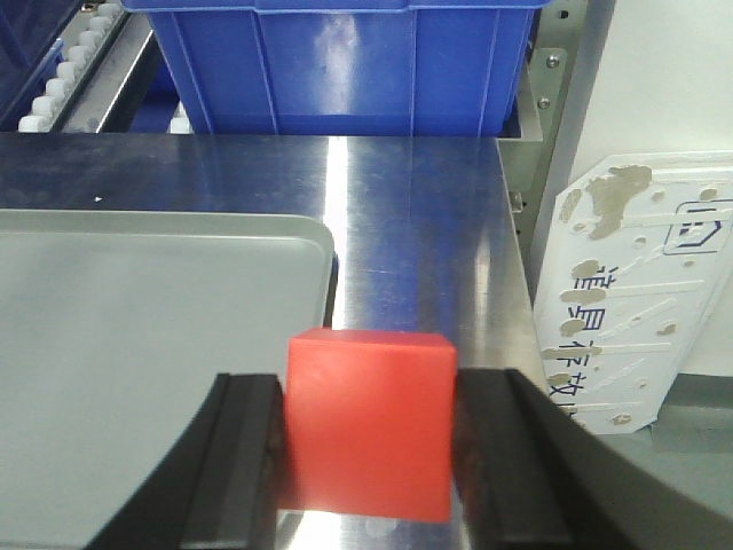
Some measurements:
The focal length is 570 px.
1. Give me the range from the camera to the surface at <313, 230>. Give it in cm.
~42.9 cm
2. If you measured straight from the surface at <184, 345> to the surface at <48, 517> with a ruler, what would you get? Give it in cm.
~11.5 cm
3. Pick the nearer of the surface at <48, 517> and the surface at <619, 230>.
The surface at <48, 517>
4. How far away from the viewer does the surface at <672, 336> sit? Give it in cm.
~102.4 cm
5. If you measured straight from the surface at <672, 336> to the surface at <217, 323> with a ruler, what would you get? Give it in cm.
~92.1 cm
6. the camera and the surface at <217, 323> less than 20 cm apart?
Nope
